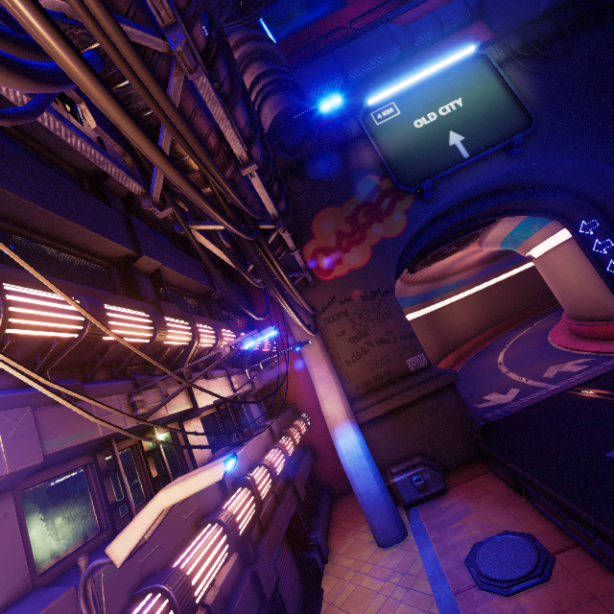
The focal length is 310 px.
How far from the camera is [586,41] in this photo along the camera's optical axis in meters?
16.7

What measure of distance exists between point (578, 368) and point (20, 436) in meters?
26.5

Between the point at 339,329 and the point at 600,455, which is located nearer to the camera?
the point at 600,455

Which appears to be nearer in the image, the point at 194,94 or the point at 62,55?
the point at 62,55

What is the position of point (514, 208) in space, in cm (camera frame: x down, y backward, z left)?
(-647, -2020, -1367)

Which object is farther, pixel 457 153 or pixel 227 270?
pixel 227 270

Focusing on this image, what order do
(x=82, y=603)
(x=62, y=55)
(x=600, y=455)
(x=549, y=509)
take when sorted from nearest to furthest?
1. (x=62, y=55)
2. (x=82, y=603)
3. (x=549, y=509)
4. (x=600, y=455)

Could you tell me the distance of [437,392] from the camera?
14.6 meters

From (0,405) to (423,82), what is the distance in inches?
852

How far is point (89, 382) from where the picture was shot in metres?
5.86

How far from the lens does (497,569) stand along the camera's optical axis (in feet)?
25.9

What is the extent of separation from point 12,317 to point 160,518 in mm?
3311

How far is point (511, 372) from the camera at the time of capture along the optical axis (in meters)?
25.6

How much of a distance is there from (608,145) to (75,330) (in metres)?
23.6

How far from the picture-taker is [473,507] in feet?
35.6

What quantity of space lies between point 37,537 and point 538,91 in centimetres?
2531

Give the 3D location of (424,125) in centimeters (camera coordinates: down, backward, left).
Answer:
(-984, -1661, -636)

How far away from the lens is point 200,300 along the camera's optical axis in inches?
523

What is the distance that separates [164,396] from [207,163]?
14.4 feet

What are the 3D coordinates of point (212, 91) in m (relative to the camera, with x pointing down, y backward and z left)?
(-3.11, -4.43, 1.36)

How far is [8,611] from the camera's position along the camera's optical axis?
3.40 metres

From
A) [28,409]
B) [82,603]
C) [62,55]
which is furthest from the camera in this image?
[28,409]

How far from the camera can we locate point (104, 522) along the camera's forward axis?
515 centimetres
